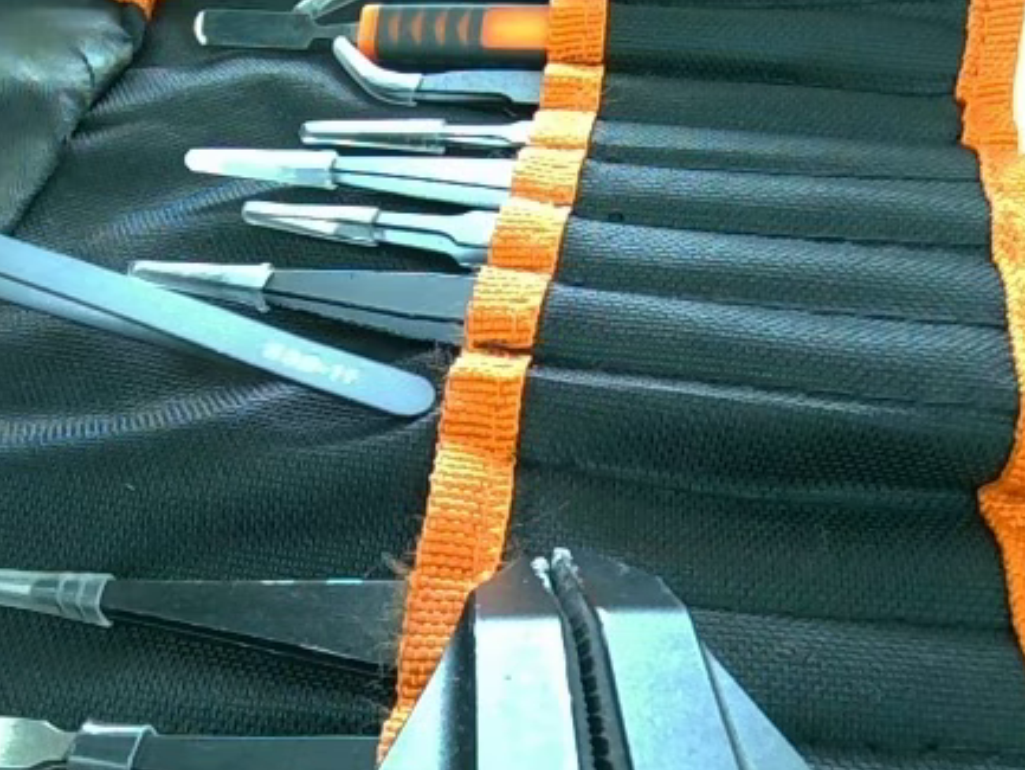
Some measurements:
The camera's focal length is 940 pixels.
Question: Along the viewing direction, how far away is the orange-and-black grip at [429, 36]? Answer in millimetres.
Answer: about 158 mm

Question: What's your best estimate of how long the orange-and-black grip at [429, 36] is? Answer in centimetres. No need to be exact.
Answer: about 3 cm

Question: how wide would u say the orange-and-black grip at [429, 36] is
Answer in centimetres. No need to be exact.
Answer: about 1 cm

